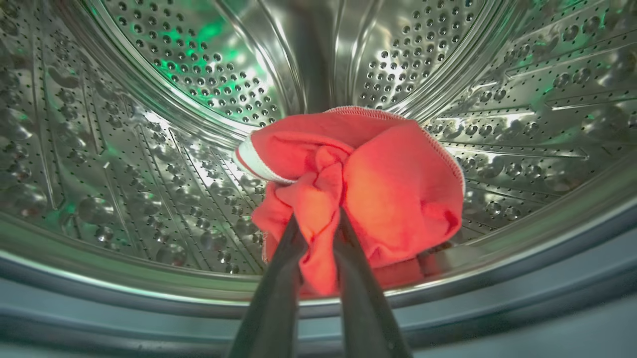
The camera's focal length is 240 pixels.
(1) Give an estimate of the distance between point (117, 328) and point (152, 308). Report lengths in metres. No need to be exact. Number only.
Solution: 0.02
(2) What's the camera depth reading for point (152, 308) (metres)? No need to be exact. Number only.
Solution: 0.14
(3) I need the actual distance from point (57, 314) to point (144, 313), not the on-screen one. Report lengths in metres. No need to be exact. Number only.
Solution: 0.04
